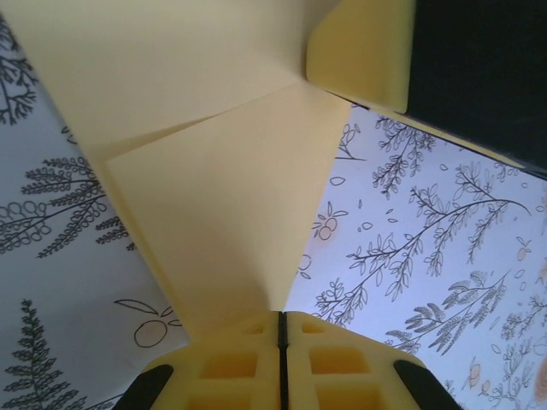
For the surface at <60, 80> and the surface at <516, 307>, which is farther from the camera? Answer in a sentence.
From the camera's viewpoint, the farther of the surface at <60, 80> and the surface at <516, 307> is the surface at <516, 307>.
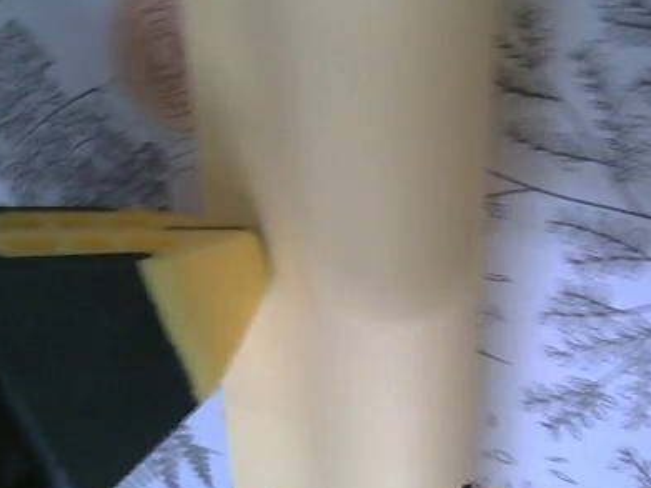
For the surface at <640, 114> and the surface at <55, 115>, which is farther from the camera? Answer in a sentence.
From the camera's viewpoint, the farther of the surface at <640, 114> and the surface at <55, 115> is the surface at <55, 115>.
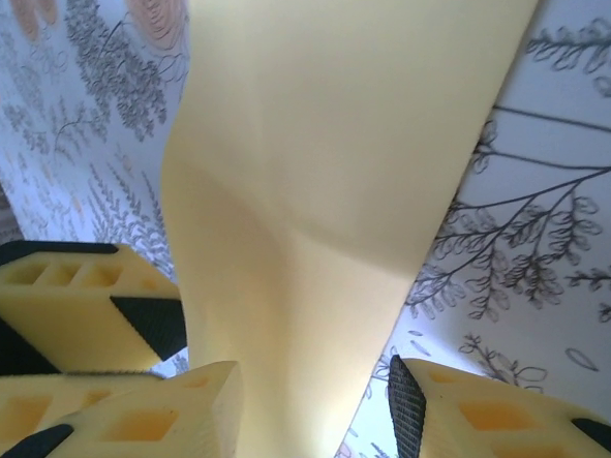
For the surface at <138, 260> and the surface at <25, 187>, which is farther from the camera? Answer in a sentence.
From the camera's viewpoint, the farther of the surface at <138, 260> and the surface at <25, 187> is the surface at <25, 187>.
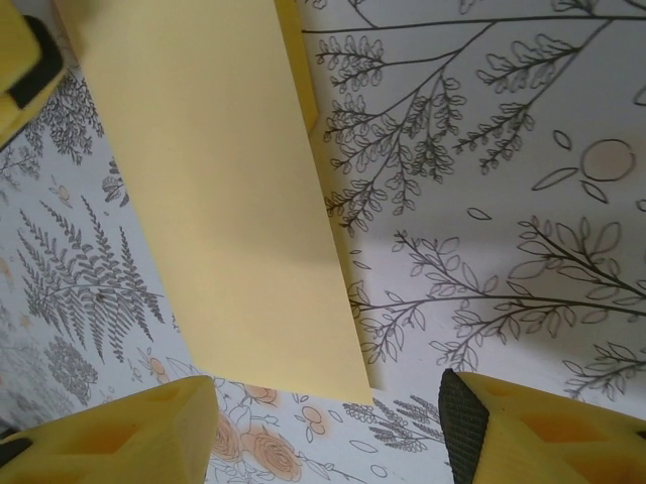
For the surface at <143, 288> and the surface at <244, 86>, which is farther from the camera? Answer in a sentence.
From the camera's viewpoint, the farther of the surface at <143, 288> and the surface at <244, 86> is the surface at <143, 288>.
